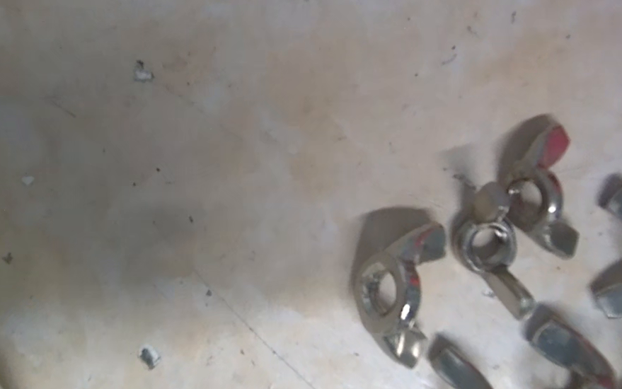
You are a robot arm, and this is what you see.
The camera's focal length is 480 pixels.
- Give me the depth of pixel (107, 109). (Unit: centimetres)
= 13.3
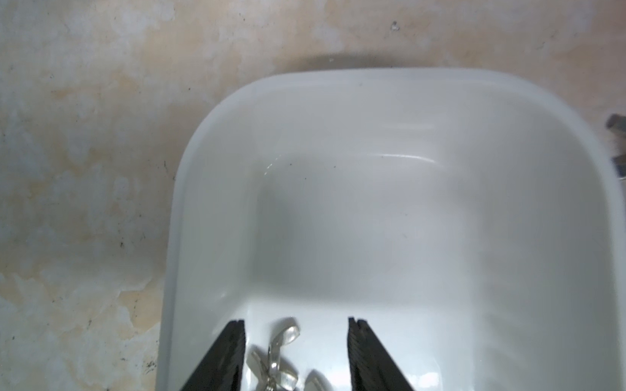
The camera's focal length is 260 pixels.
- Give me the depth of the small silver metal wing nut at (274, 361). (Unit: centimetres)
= 15.5
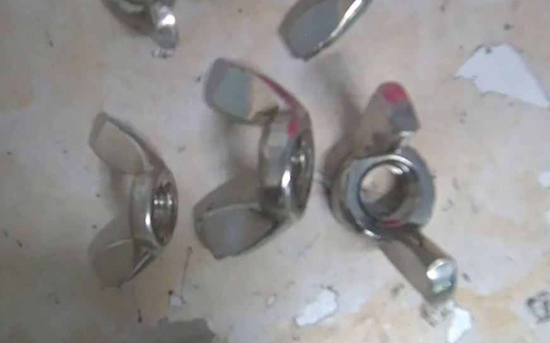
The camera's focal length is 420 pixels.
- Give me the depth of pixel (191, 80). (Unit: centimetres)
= 9.5
